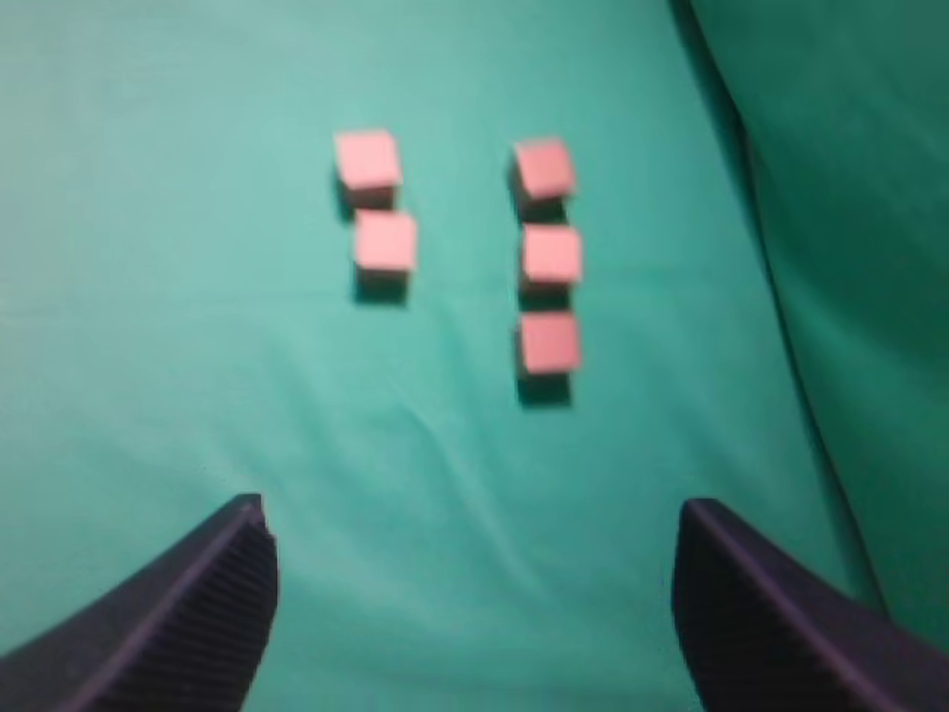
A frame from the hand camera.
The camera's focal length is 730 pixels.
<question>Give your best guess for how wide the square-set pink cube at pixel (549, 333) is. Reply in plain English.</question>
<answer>My estimate is 33 millimetres.</answer>
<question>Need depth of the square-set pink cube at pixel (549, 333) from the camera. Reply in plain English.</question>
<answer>I'd estimate 399 millimetres.</answer>
